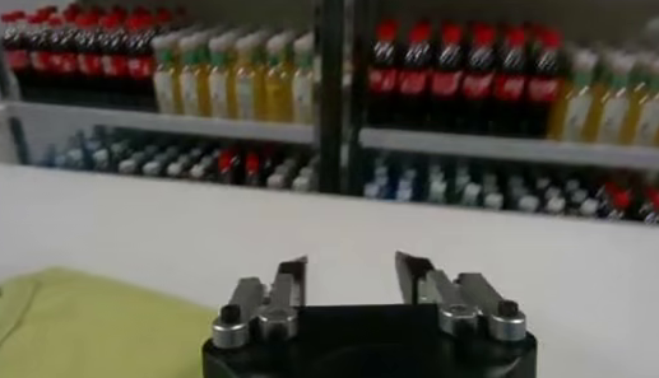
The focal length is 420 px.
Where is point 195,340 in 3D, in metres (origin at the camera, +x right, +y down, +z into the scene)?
(-0.095, 0.108, 0.307)

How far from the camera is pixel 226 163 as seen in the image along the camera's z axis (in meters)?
1.126

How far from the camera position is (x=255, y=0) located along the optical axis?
1226 mm

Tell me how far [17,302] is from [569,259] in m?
0.480

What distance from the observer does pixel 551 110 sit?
0.924 metres

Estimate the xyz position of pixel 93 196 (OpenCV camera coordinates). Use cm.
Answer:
(-28.2, 0.9, 51.4)

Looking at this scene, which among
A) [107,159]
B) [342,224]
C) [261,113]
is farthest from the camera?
[107,159]

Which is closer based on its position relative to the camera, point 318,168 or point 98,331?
point 98,331

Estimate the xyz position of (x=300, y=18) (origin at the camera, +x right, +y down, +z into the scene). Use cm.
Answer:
(-8.5, -49.7, 121.8)

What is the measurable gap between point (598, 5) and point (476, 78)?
0.472 m

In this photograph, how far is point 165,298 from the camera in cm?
34.2

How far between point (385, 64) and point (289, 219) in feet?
1.942

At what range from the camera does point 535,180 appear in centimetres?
109.3

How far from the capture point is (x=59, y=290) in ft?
1.122

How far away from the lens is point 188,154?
1274 millimetres

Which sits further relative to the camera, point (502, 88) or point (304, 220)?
point (502, 88)

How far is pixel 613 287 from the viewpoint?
0.370 m

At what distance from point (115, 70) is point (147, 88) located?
8.7 cm

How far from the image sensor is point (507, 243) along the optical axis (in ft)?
1.415

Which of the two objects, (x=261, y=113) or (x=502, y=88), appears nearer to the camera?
(x=502, y=88)

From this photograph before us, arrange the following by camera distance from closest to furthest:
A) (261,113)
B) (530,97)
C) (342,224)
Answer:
(342,224)
(530,97)
(261,113)

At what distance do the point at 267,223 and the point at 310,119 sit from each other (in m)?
0.597

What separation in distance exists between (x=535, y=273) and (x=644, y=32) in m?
1.064
